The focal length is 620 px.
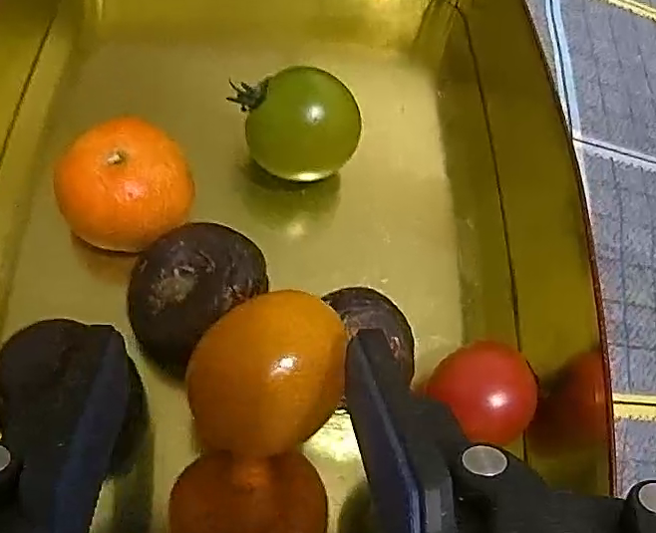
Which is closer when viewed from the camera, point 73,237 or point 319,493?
point 319,493

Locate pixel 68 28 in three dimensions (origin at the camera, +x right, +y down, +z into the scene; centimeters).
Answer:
(-10.2, -9.3, 21.3)

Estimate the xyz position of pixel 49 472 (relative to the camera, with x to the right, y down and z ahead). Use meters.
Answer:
(-0.036, 0.029, 0.074)

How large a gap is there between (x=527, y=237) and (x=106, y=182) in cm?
13.0

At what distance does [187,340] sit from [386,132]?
0.364 ft

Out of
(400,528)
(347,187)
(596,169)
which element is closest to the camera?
(400,528)

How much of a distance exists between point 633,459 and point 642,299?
61 millimetres

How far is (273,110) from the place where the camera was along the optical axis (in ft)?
0.586

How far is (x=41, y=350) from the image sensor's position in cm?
13.4

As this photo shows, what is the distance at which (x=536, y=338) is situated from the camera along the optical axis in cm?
18.0

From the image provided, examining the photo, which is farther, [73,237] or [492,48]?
[492,48]

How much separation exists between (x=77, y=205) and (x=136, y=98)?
6.5 centimetres

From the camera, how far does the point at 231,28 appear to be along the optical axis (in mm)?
227

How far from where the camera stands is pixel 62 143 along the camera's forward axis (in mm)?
192

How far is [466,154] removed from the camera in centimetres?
22.2

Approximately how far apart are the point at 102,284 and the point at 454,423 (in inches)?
4.81

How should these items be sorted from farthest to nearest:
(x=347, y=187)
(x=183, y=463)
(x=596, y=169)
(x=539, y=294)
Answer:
(x=596, y=169) → (x=347, y=187) → (x=539, y=294) → (x=183, y=463)

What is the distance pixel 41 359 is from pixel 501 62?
18.5cm

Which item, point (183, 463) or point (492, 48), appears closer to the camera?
point (183, 463)

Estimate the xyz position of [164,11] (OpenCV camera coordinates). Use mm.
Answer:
(-65, -103, 225)

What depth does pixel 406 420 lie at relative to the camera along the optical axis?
0.303 feet

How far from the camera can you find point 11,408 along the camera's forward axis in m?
0.128

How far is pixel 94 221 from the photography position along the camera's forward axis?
0.159m
